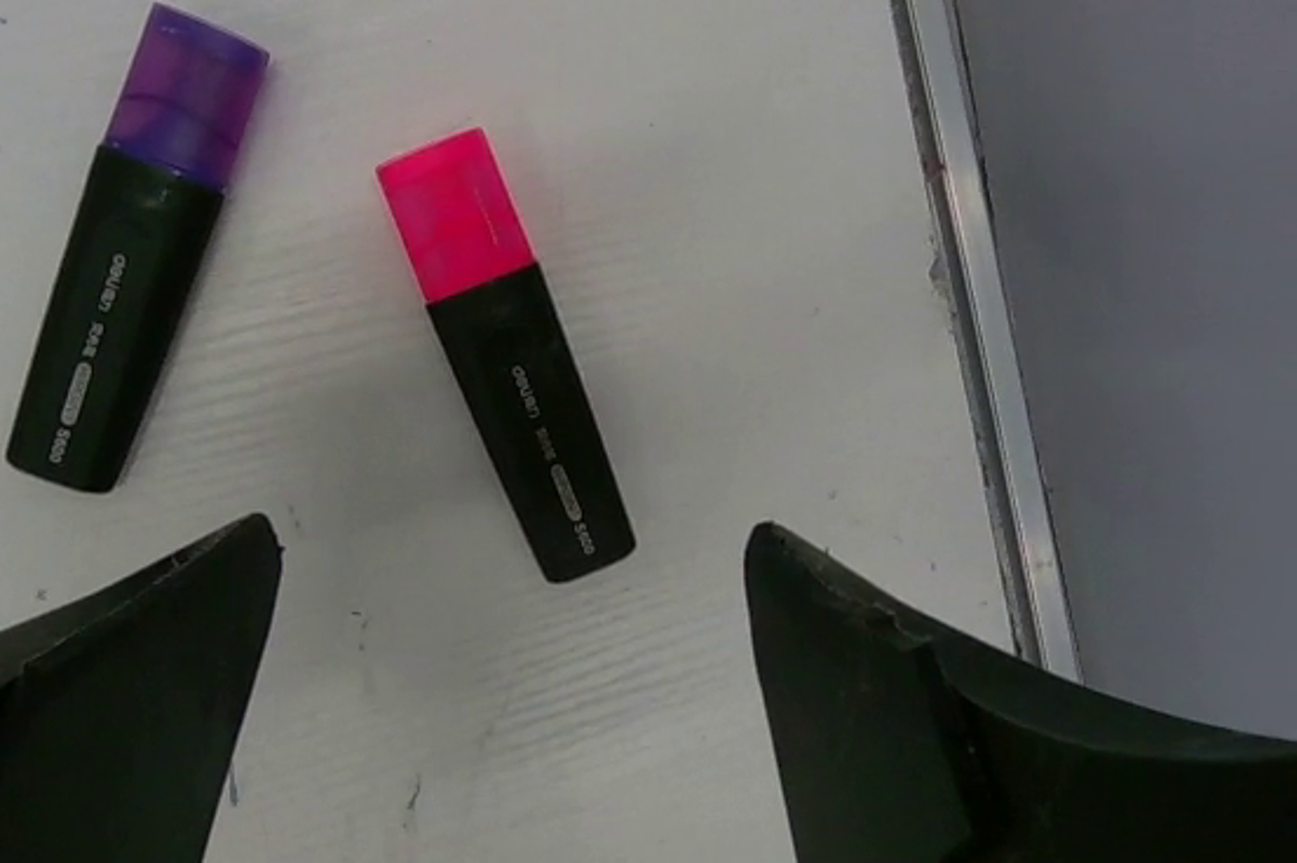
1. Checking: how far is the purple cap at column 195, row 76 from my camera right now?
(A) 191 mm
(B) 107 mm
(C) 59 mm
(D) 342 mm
A
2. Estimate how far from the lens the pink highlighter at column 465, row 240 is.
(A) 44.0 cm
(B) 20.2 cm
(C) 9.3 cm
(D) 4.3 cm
B
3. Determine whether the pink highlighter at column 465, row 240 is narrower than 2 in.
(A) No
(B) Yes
B
